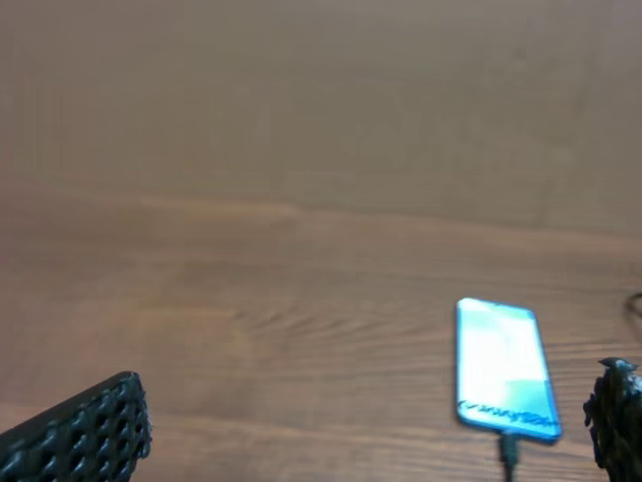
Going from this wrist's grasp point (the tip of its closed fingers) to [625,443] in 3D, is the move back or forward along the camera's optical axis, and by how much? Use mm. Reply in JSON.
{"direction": "back", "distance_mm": 17}

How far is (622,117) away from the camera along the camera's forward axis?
558mm

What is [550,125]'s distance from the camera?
0.569 m

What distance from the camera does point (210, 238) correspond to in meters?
0.538

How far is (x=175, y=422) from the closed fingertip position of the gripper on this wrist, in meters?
0.255

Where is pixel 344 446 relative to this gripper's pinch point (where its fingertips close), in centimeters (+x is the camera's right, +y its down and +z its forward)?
(0.9, 10.6, 20.0)

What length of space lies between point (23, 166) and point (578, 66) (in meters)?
0.769

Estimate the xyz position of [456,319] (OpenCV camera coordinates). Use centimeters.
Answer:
(13.3, 7.7, 41.7)

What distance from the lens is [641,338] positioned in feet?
1.346

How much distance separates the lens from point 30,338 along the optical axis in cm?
37.5

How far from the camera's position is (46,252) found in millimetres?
493

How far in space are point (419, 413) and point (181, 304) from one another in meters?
0.240

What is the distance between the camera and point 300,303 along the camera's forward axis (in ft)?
1.427

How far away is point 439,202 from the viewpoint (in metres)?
0.627

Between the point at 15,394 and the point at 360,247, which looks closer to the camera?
the point at 15,394

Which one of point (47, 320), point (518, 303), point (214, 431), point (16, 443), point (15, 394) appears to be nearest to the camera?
point (16, 443)

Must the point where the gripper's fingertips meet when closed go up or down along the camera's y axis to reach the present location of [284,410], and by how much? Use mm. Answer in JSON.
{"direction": "down", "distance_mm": 90}

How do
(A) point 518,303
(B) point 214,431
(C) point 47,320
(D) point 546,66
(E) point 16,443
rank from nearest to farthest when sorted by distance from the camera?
1. (E) point 16,443
2. (B) point 214,431
3. (C) point 47,320
4. (A) point 518,303
5. (D) point 546,66

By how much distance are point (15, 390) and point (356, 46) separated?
490 millimetres

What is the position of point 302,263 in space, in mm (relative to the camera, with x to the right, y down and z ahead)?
(-20, 25, 503)

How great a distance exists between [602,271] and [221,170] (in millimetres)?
527

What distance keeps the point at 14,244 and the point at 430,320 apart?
0.457 m

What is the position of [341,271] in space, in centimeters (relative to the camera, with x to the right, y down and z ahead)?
(2.4, 3.4, 49.3)

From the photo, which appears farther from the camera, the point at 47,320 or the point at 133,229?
the point at 133,229

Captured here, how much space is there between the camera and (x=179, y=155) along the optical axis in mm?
621

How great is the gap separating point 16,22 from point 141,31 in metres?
0.149

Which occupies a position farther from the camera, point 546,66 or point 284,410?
point 546,66
